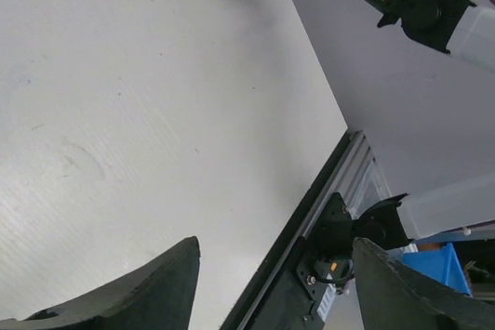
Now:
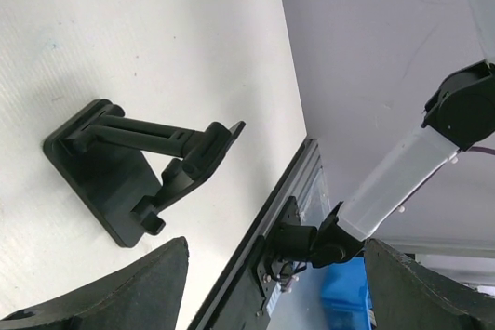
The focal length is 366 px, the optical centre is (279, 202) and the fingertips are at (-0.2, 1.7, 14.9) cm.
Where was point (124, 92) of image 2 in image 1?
[108, 112]
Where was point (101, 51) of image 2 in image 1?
[79, 79]
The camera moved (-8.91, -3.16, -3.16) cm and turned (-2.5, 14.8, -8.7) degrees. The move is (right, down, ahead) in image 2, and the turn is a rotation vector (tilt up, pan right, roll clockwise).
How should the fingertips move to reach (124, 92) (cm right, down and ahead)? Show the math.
Same point in image 1: (108, 112)
Lens distortion: small
With the camera's turn undone = (108, 112) rotated by (2.5, -14.8, 8.7) degrees = (-8, 40)
Parallax in x = -8 - 124 = -132 px
Pixels from centre = -8 - 279 = -287 px
Depth = (focal length * move right - pixels from centre * move ahead) / parallax = (366 * (-8.91) - (-287) * (-3.16)) / (-132) = (-3261.06 - 906.92) / (-132) = -4167.98 / (-132) = 31.6 cm
Right of the camera: about -13.6 cm
Down from the camera: about -9.6 cm
Offset = (right, down, depth) - fingertips = (-13.6, -9.6, 31.6) - (-0.2, 1.7, 14.9) = (-13.4, -11.3, 16.7) cm
Is that point where the fingertips would close? no
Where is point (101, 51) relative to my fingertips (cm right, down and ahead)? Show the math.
Same point in image 1: (79, 79)
Lens distortion: small
With the camera's turn undone = (79, 79) rotated by (2.5, -14.8, 8.7) degrees = (-44, -10)
Parallax in x = -44 - 101 = -145 px
Pixels from centre = -44 - 279 = -323 px
Depth = (focal length * move right - pixels from centre * move ahead) / parallax = (366 * (-8.91) - (-323) * (-3.16)) / (-145) = (-3261.06 - 1020.68) / (-145) = -4281.74 / (-145) = 29.5 cm
Right of the camera: about -14.5 cm
Down from the camera: about -12.4 cm
Offset = (right, down, depth) - fingertips = (-14.5, -12.4, 29.5) - (-0.2, 1.7, 14.9) = (-14.3, -14.1, 14.6) cm
Is that point where the fingertips would close? no
